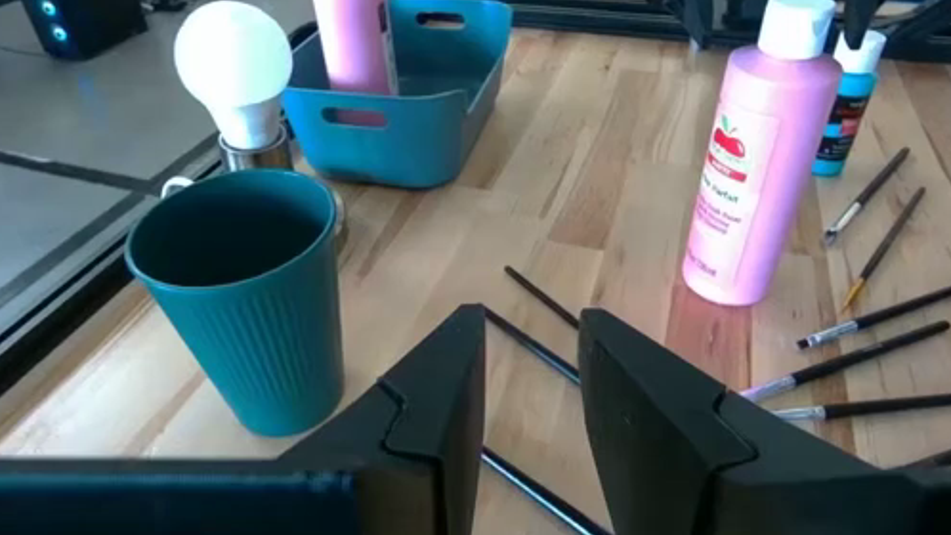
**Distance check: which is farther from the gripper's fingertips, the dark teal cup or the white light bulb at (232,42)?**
the white light bulb

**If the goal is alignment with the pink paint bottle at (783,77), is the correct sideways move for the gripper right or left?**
right

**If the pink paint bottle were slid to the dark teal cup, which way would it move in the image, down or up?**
down

